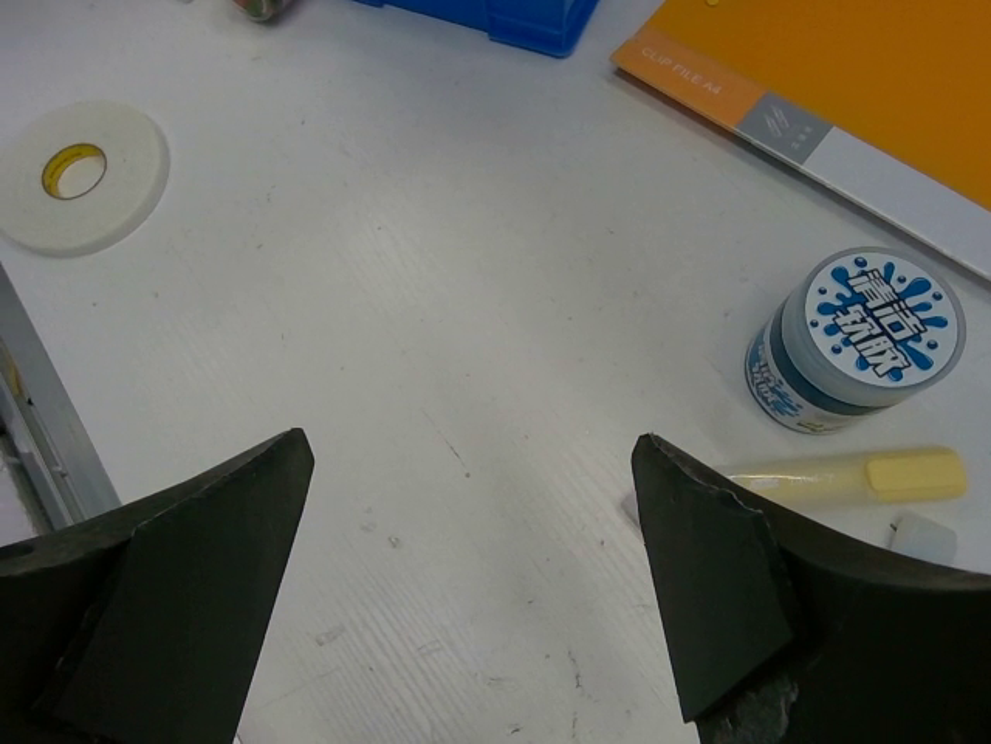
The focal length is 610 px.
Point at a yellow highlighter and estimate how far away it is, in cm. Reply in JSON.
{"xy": [931, 473], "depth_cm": 26.8}
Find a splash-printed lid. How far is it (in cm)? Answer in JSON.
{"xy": [886, 324], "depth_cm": 23.8}
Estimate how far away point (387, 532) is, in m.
0.297
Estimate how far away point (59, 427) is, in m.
0.332
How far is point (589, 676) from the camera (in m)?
0.270
